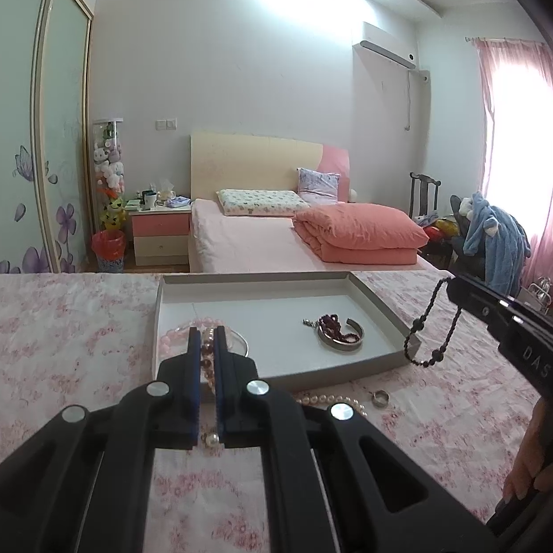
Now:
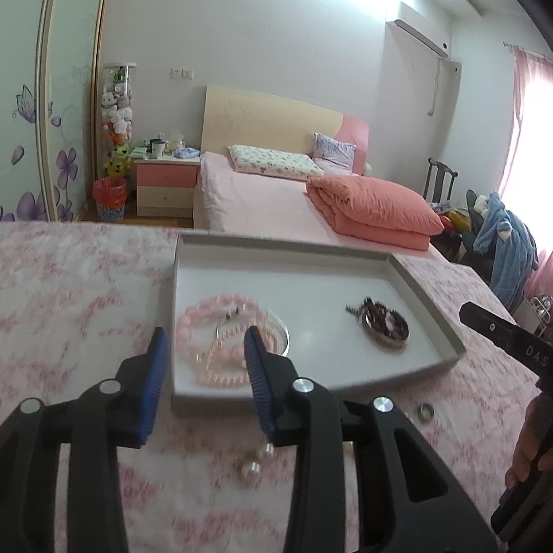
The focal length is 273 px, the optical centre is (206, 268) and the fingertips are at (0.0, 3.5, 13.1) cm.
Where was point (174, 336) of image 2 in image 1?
[156, 351]
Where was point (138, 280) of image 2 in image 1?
[131, 313]
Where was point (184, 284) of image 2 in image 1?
[166, 314]
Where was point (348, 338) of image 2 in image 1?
[304, 346]
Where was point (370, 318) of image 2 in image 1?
[325, 327]
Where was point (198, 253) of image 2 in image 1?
[178, 290]
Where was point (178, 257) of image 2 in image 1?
[161, 294]
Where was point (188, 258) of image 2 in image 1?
[170, 294]
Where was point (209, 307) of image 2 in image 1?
[185, 329]
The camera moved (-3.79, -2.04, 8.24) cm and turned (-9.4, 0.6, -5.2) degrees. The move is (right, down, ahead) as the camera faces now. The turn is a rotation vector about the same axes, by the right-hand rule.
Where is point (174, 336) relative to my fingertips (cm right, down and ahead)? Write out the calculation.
In image 1: (156, 351)
Lens distortion: small
Without the rotation = (156, 351) rotated by (9.4, -0.6, 5.2) degrees = (150, 299)
Parallax in y = 299 − 336 = -37 px
Pixels from centre = 299 − 268 = 31 px
Depth = (focal length × move down − pixels from centre × move ahead) ÷ parallax = (273 × (-2.04) − 31 × 8.24) ÷ (-37) = (-556.92 − 255.44) ÷ (-37) = -812.36 ÷ (-37) = 22.0 cm
Right of the camera = (x − centre x) × depth ÷ focal length = (174 − 206) × 22.0 ÷ 273 = -2.6 cm
Down from the camera = (y − centre y) × depth ÷ focal length = (336 − 268) × 22.0 ÷ 273 = 5.5 cm
From the fingertips = (right, down, depth) − fingertips = (-2.6, 5.5, 22.0) − (0.0, 3.5, 13.1) = (-2.6, 2.0, 8.9) cm
Between the fingers? no
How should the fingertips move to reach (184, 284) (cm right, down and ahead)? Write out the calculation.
In image 1: (166, 314)
Lens distortion: small
Without the rotation = (166, 314) rotated by (9.4, -0.6, 5.2) degrees = (162, 265)
Parallax in x = 162 − 184 = -22 px
Pixels from centre = 162 − 206 = -44 px
Depth = (focal length × move right − pixels from centre × move ahead) ÷ parallax = (273 × (-3.79) − (-44) × 8.24) ÷ (-22) = (-1034.67 − (-362.56)) ÷ (-22) = -672.11 ÷ (-22) = 30.6 cm
Right of the camera = (x − centre x) × depth ÷ focal length = (184 − 206) × 30.6 ÷ 273 = -2.5 cm
Down from the camera = (y − centre y) × depth ÷ focal length = (284 − 268) × 30.6 ÷ 273 = 1.8 cm
From the fingertips = (right, down, depth) − fingertips = (-2.5, 1.8, 30.6) − (0.0, 3.5, 13.1) = (-2.5, -1.7, 17.5) cm
Between the fingers? no
